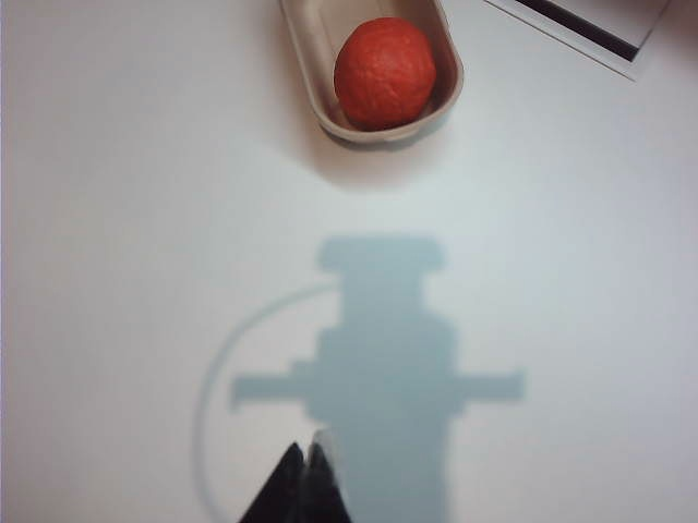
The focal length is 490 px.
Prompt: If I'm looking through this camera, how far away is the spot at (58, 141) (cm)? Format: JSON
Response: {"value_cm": 40.3}

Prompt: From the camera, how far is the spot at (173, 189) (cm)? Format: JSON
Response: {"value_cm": 39.2}

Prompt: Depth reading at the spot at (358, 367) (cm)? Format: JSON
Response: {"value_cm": 35.9}

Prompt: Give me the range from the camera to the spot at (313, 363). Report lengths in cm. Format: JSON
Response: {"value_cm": 36.1}

